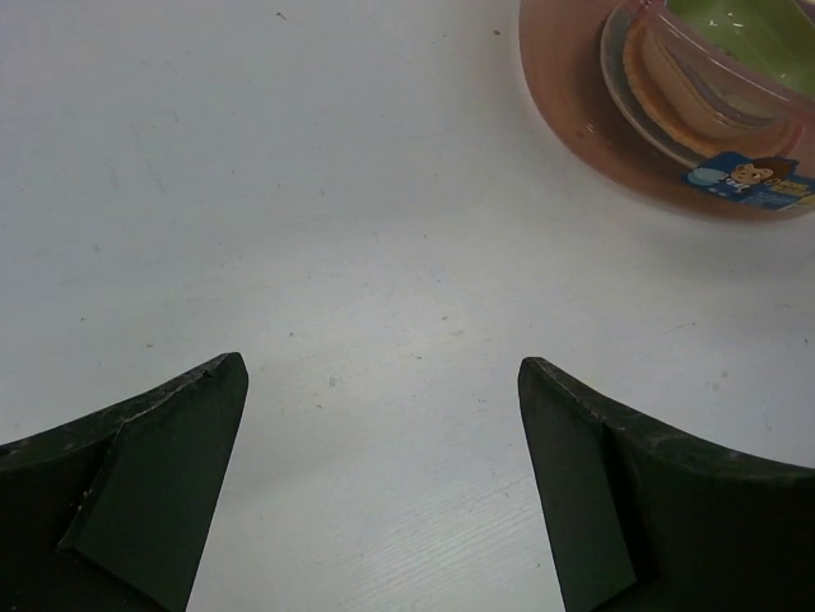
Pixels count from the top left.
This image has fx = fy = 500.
Question: Range to the small blue sticker? Use mm.
Answer: About 387 millimetres.

Question: My fingers vs the small blue sticker: how far apart, left to right? Use mm.
Answer: Right: 294 millimetres.

